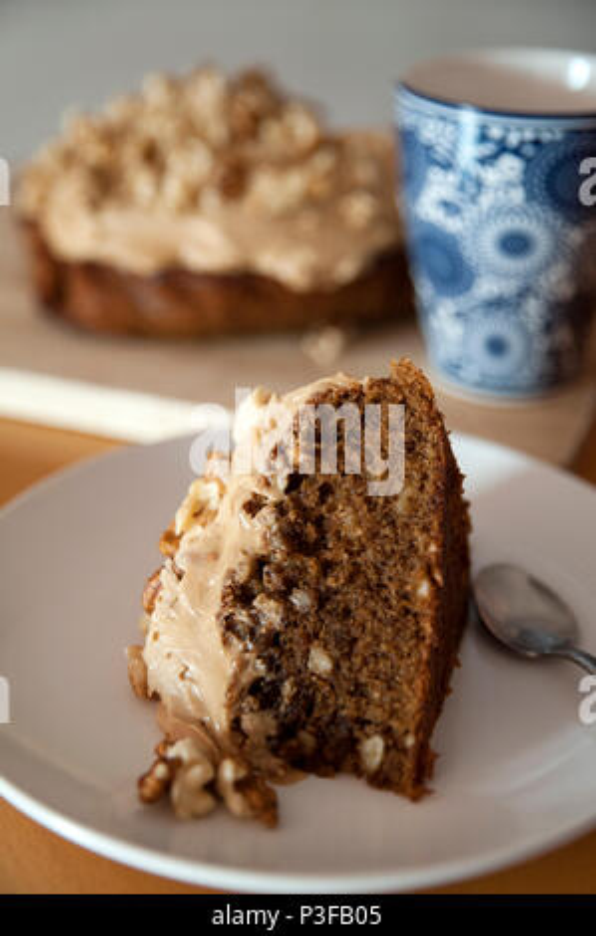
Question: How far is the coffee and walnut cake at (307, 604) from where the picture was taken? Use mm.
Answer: It's 380 millimeters away.

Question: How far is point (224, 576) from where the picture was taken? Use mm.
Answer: It's 383 millimeters away.

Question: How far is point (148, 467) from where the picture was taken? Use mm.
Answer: It's 453 millimeters away.

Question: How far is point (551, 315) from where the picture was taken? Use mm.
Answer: It's 515 millimeters away.

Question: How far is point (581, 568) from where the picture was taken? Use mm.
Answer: It's 426 millimeters away.

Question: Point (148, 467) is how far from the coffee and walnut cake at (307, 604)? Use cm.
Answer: That's roughly 8.9 centimeters.

